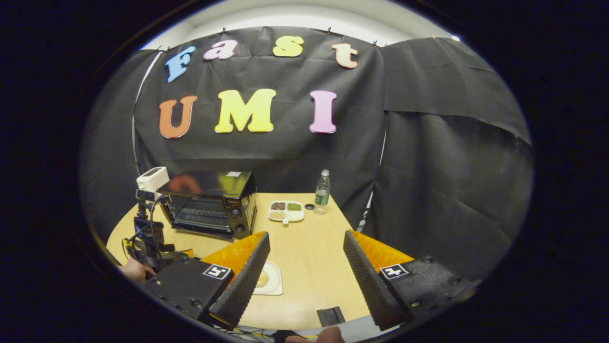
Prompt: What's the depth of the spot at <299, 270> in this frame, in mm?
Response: around 359 millimetres

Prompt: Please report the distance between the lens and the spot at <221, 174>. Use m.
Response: around 0.55 metres

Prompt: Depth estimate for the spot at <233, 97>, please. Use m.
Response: around 0.73 metres

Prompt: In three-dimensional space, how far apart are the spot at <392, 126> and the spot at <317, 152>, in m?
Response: around 0.57 metres

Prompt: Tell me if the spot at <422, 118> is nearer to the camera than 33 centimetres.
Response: no

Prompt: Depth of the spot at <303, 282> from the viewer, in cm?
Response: around 32 centimetres

